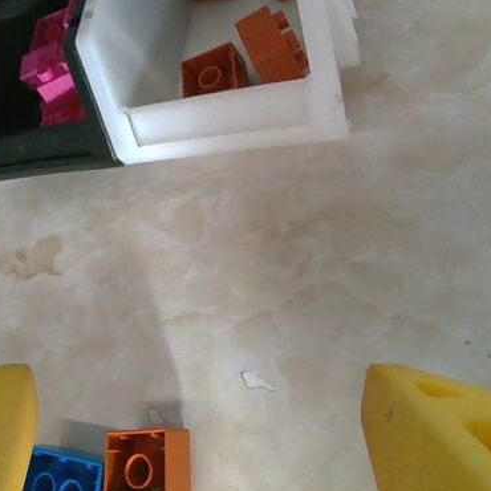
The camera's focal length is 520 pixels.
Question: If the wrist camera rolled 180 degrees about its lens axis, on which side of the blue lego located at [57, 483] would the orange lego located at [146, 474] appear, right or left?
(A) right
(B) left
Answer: B

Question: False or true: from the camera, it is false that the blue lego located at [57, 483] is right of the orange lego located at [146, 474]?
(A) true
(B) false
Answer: A

